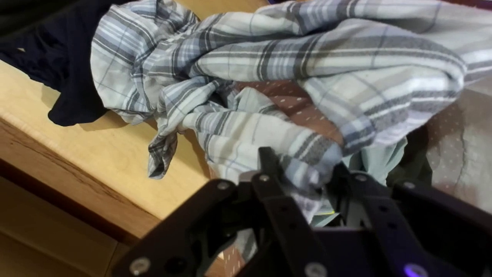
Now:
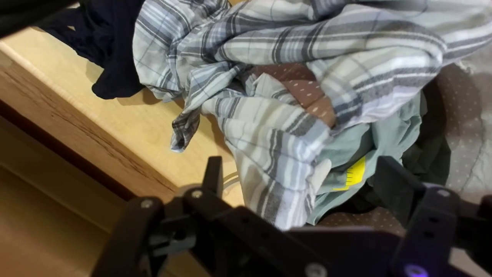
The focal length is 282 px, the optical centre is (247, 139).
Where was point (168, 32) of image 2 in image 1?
[130, 49]
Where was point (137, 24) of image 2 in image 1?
[94, 42]
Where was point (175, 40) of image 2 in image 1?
[138, 56]
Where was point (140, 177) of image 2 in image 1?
[113, 202]
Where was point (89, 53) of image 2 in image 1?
[44, 77]
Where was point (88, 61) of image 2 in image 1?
[43, 85]
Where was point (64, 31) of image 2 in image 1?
[14, 54]
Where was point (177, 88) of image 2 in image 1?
[146, 109]
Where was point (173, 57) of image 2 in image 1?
[139, 76]
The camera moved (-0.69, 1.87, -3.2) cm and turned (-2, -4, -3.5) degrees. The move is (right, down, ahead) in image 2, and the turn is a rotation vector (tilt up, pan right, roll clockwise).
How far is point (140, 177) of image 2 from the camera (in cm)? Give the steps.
In image 1: (113, 202)
Lens distortion: small
Corrected for the turn = (113, 202) rotated by (2, 4, 3.5) degrees = (134, 183)
Parallax in x = 134 - 140 = -6 px, too small to triangulate
Depth: about 109.3 cm
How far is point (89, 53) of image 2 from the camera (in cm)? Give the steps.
In image 1: (44, 77)
Lens distortion: small
Corrected for the turn = (44, 77) rotated by (2, 4, 3.5) degrees = (75, 58)
Parallax in x = 75 - 89 = -14 px
Pixels from centre = 75 - 247 = -172 px
Depth = (focal length * move right - pixels from centre * move ahead) / parallax = (282 * (-0.69) - (-172) * (-3.2)) / (-14) = (-194.58 - 550.4) / (-14) = -744.98 / (-14) = 53.2 cm
